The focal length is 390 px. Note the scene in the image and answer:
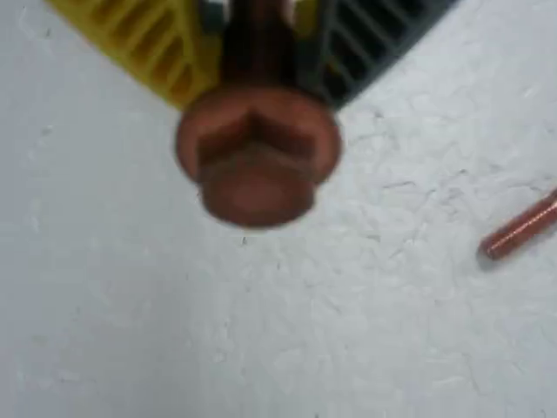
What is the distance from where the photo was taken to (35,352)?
0.956 ft

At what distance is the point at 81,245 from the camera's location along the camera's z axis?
0.296 meters

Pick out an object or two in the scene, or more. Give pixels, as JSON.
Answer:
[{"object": "white sheet", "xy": [218, 331]}, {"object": "copper bolt", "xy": [257, 157]}]

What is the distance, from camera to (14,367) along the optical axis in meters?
0.292

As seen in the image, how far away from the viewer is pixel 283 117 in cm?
6.6

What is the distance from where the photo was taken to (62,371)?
28.8 centimetres

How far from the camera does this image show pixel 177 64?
79 mm
